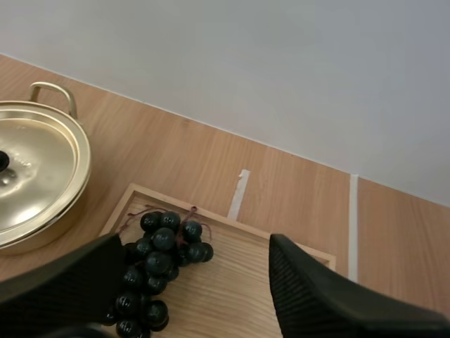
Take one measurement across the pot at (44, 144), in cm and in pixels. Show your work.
Physical span ≈ 17.6 cm
Edges: (45, 82), (45, 243)
Span in the image = 243 − 82 = 161 px
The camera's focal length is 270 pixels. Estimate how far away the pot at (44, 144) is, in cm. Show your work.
Distance = focal length × physical span ÷ span in the image = 270 × 17.6 ÷ 161 = 29.5 cm
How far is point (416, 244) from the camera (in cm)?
37.6
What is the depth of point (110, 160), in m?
0.37
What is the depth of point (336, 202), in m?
0.39
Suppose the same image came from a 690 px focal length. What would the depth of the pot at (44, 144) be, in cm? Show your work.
Distance = focal length × physical span ÷ span in the image = 690 × 17.6 ÷ 161 = 75.4 cm
